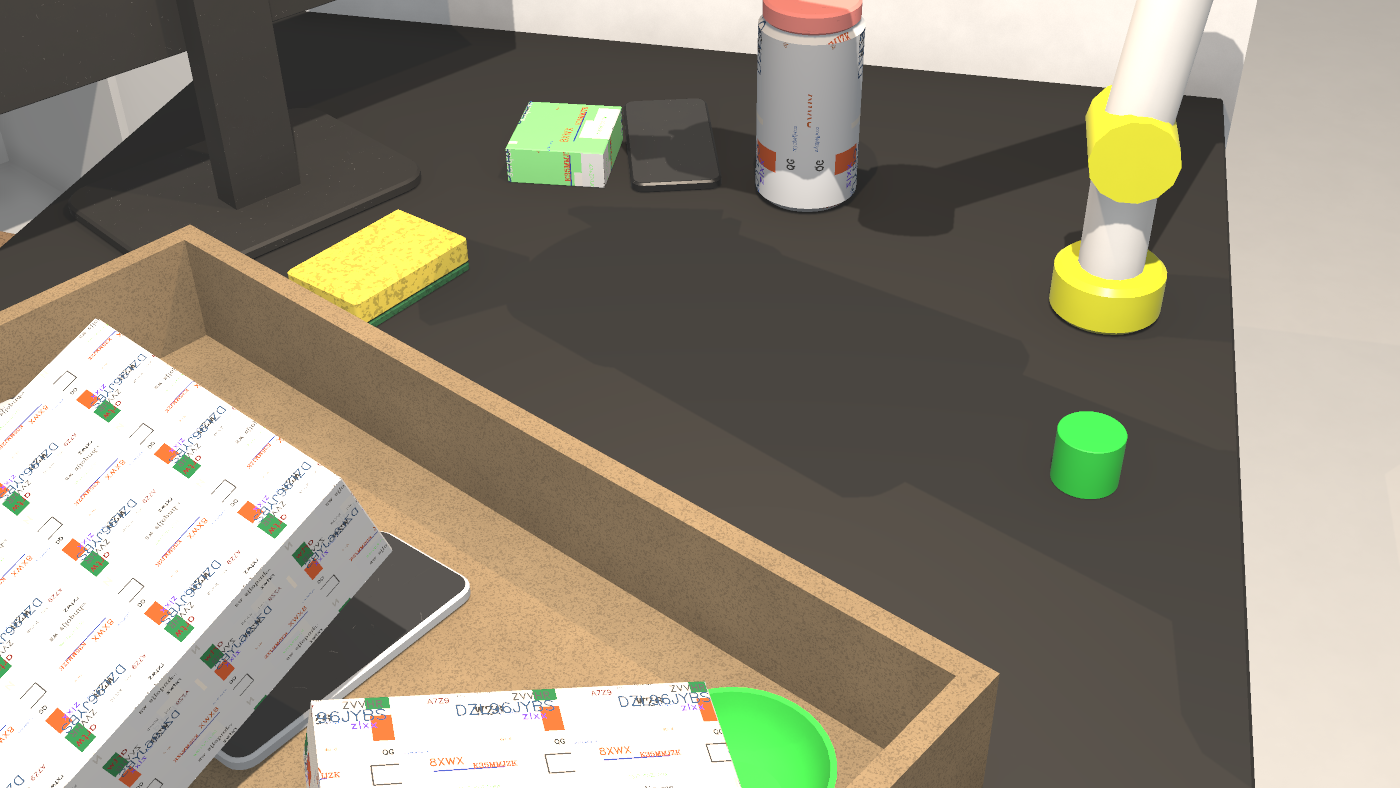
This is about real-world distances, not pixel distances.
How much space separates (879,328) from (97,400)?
50.5cm

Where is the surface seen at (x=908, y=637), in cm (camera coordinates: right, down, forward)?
(9.3, 10.9, 70.8)

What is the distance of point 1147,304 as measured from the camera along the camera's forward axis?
1020 millimetres

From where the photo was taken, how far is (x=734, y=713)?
0.742 metres

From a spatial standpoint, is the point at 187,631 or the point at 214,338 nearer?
the point at 187,631

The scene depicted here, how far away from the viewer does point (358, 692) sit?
30.75 inches

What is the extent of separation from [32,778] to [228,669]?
8.7 cm

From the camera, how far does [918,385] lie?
3.246 feet

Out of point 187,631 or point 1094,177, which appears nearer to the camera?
point 187,631

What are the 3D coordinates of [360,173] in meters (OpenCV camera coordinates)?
(-0.256, -0.166, 1.196)

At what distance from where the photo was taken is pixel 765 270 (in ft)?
3.607

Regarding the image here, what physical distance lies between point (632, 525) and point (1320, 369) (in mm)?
1557

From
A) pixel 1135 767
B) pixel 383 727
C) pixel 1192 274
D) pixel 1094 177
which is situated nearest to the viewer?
pixel 383 727

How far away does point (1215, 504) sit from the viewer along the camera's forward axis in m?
0.895

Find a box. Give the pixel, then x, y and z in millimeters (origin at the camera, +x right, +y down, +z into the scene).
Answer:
[565,144], at (-101, -187, 1189)

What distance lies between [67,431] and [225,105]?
1.459 feet

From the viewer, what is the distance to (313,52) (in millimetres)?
1396

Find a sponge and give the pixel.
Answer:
(384, 266)

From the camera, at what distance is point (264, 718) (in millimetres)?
757
